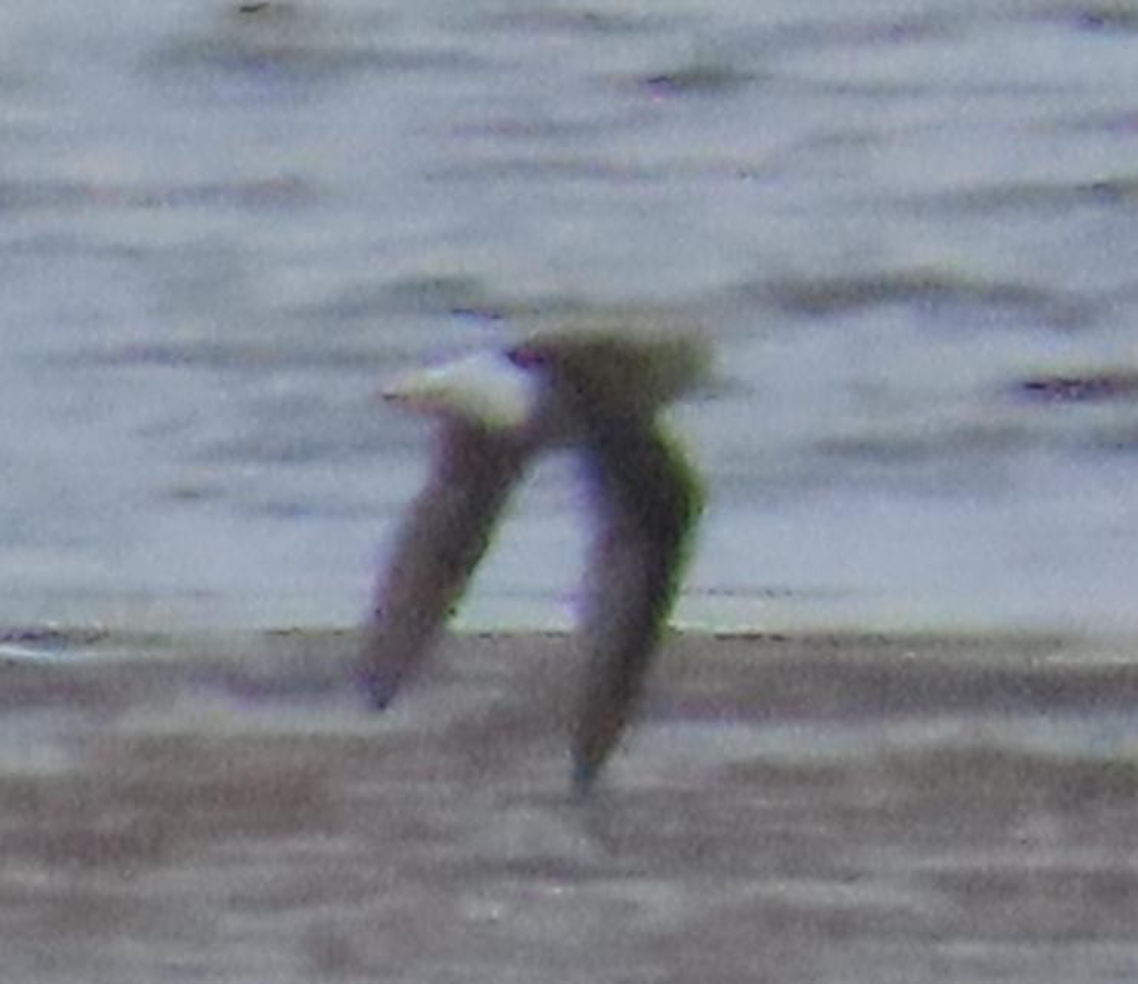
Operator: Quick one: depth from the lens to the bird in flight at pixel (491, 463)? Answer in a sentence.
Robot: Judging by eye, the bird in flight at pixel (491, 463) is 364 cm from the camera.
